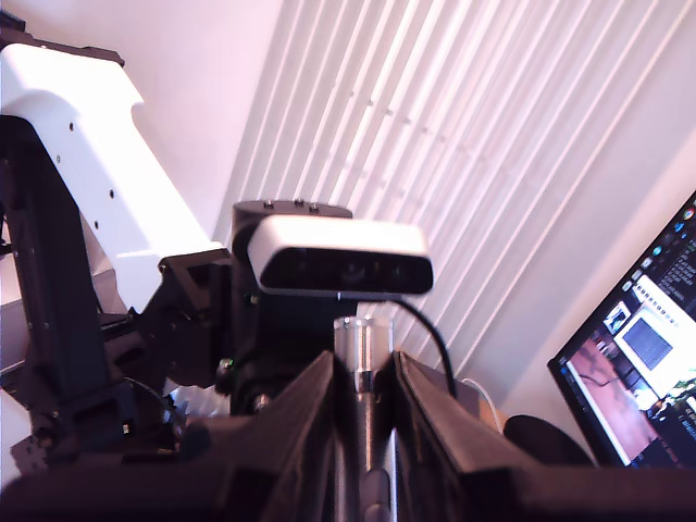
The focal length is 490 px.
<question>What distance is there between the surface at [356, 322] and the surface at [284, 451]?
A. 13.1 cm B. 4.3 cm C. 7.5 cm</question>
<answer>B. 4.3 cm</answer>
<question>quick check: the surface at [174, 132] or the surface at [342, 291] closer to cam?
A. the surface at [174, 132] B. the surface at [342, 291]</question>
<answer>B. the surface at [342, 291]</answer>
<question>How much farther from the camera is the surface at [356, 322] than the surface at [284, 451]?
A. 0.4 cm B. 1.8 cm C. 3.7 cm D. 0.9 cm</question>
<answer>C. 3.7 cm</answer>
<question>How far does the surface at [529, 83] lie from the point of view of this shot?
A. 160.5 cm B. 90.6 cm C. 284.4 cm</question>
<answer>B. 90.6 cm</answer>
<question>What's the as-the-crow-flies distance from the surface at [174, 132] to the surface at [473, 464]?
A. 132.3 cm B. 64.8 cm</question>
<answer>A. 132.3 cm</answer>
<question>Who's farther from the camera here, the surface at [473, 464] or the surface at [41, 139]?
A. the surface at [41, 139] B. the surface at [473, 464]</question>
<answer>A. the surface at [41, 139]</answer>
